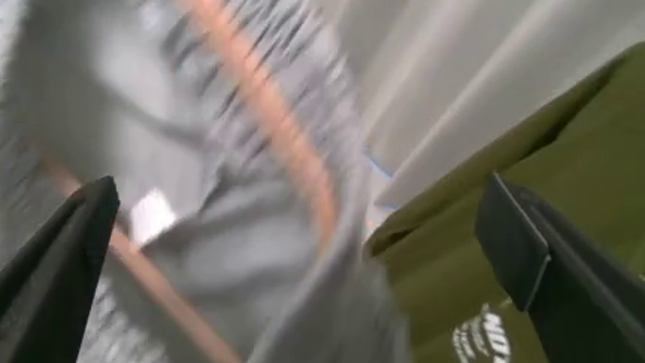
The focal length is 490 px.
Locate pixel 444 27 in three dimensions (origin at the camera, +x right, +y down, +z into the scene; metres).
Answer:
(0.270, -0.350, 1.162)

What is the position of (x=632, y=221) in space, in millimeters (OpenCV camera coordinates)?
(208, 28, 355)

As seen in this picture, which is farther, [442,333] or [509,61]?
[509,61]

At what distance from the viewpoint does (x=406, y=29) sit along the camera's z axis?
1288 millimetres

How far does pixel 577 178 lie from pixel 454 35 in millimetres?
798

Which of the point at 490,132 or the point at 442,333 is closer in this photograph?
the point at 442,333

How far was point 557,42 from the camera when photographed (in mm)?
948

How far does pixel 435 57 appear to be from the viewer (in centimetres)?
120.8

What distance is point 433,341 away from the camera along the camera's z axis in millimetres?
515

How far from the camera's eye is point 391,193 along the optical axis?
1.390 meters

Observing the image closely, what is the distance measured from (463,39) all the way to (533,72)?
19.7 cm

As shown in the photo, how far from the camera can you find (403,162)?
4.664 ft

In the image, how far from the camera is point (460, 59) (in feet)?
3.828

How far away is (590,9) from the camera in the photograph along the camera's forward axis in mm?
898

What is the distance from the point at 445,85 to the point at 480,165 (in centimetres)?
71.4

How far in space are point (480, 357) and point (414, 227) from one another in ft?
0.762

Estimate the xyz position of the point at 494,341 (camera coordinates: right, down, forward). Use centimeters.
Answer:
(14.8, 13.9, 43.6)

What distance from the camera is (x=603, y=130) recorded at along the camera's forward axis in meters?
0.418

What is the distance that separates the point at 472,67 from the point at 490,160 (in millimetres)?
670

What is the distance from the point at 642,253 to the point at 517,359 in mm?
131
